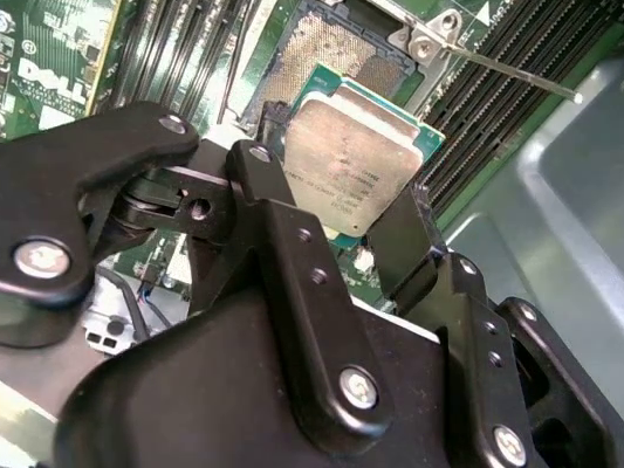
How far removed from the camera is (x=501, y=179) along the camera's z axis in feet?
0.713

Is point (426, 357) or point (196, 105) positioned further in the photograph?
point (196, 105)

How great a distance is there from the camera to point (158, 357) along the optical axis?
0.200 feet

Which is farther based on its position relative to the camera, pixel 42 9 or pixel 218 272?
pixel 42 9

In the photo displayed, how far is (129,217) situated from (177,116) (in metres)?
0.027

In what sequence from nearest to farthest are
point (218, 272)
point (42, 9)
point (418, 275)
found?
point (218, 272) < point (418, 275) < point (42, 9)

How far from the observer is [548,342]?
0.115 metres

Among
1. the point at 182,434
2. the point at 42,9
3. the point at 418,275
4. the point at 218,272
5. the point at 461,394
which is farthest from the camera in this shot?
the point at 42,9

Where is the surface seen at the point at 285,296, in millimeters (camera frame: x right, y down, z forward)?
(-4, 10, 76)

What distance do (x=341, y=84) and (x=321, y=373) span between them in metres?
0.095

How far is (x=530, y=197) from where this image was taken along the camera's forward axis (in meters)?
0.197

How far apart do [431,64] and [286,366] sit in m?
0.156

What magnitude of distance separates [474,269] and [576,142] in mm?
101

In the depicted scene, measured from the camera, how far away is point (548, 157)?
20.1cm

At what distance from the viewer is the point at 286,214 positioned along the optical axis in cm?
9.3

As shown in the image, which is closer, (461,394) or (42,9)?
(461,394)

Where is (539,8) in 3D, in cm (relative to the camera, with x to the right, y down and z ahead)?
(8.6, -8.5, 17.6)

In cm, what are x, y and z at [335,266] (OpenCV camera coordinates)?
(0.4, 0.6, 8.7)

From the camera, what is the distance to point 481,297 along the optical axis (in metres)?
0.115

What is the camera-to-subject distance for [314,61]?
0.605 feet

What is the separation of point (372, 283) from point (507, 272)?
0.286 feet

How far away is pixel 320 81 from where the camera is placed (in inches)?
5.29

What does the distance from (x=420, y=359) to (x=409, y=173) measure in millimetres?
77
